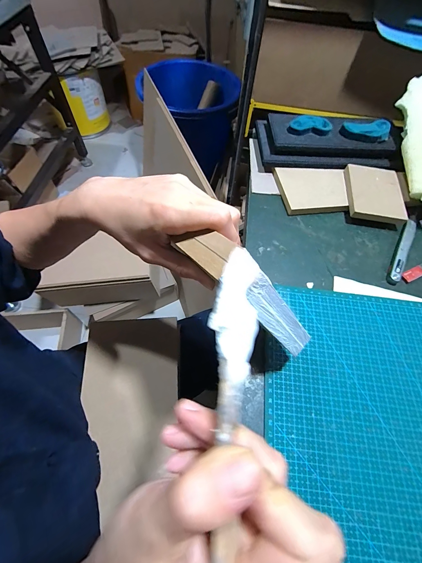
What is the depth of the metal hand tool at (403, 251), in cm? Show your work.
Opposite edges: (412, 218), (391, 285)
Physical size across the line of sight: about 10.0 cm
Size in the image = sqrt((412 - 391)^2 + (285 - 218)^2) = 70 px
Focal length: about 260 px
Distance from the camera = focal length * physical size / size in the image = 260 * 10.0 / 70 = 37.1 cm
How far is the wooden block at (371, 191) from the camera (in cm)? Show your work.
Opposite edges: (346, 194), (402, 194)
Physical size across the line of sight: about 8.9 cm
Size in the image = 402 - 346 = 56 px
Distance from the camera = focal length * physical size / size in the image = 260 * 8.9 / 56 = 41.3 cm
